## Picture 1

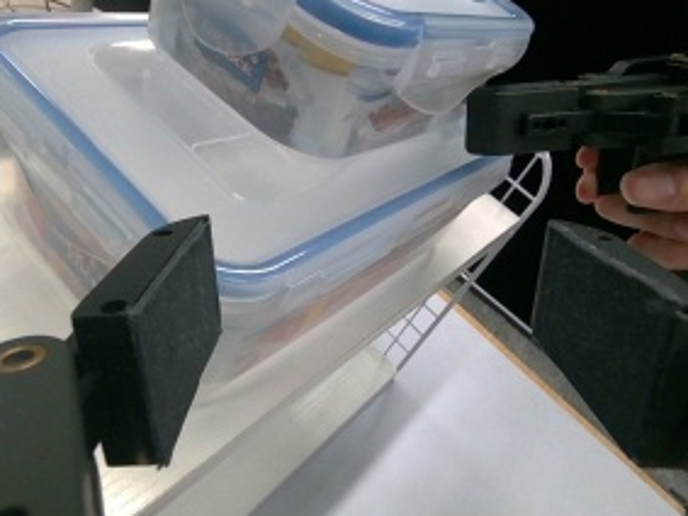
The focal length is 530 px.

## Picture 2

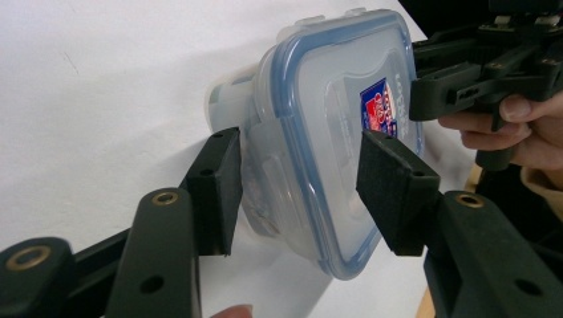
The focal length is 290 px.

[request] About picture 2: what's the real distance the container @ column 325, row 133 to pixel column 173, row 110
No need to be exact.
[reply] They're about 83 millimeters apart.
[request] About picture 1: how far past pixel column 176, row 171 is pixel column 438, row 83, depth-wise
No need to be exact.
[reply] I'd say 26 millimeters.
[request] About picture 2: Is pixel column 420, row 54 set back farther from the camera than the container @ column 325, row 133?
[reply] yes
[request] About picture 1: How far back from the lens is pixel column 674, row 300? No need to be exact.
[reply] Approximately 75 millimeters.
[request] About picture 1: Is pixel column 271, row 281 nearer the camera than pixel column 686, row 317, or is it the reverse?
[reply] Going with pixel column 686, row 317.
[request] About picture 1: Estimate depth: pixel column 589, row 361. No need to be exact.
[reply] Maybe 92 millimeters.
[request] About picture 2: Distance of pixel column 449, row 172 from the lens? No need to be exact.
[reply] Roughly 292 millimeters.
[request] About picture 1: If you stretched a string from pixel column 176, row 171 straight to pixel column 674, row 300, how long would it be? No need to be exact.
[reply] Just about 120 millimeters.
